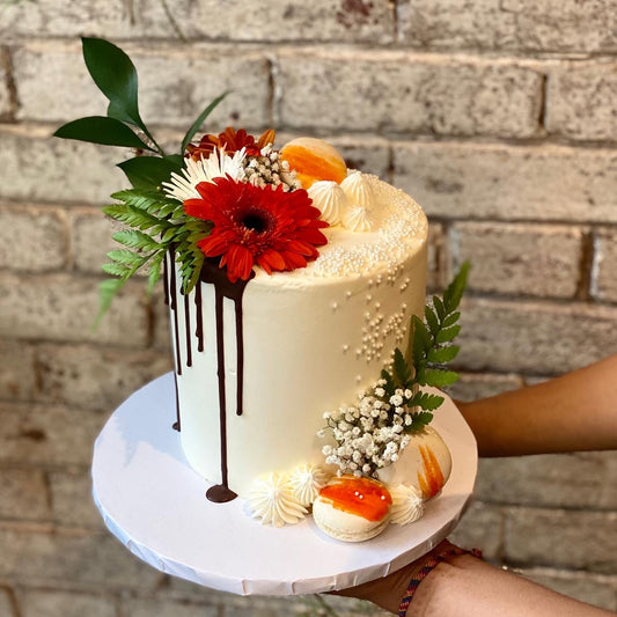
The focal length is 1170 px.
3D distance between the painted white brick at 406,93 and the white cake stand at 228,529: 39.7 centimetres.
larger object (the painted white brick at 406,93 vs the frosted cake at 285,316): The frosted cake.
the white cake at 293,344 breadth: 14.3 centimetres.
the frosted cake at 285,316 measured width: 18.0 centimetres.
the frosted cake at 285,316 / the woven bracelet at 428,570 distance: 20.5 centimetres.
